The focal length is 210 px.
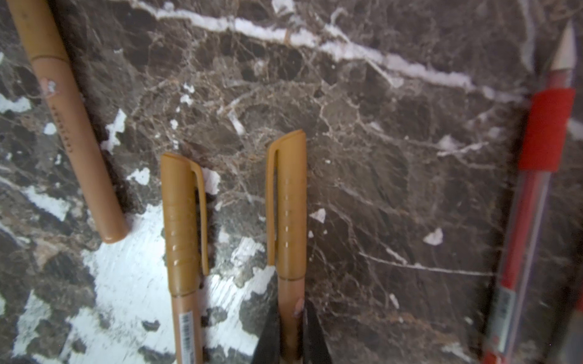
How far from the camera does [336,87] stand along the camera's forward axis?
0.304 feet

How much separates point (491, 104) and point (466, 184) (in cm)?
3.3

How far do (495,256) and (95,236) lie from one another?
0.19 m

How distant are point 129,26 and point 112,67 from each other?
20 millimetres

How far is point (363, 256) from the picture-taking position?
0.318ft

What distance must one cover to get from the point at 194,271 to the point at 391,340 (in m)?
0.10

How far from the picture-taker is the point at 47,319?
0.11 m

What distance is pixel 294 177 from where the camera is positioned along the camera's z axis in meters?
0.09

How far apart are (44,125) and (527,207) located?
0.22 meters

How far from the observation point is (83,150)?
0.09m

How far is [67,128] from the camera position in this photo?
8.8 cm

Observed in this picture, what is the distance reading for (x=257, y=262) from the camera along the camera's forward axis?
0.326ft

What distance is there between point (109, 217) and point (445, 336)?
16.3cm

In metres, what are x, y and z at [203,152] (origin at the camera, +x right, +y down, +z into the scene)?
(-0.042, -0.013, 0.097)

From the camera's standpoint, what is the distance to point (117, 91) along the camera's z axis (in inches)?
3.83

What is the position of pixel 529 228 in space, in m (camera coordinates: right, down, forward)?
(0.096, 0.017, 0.085)

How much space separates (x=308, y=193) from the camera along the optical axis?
9.6cm

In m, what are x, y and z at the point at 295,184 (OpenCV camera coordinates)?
(0.001, 0.001, 0.085)
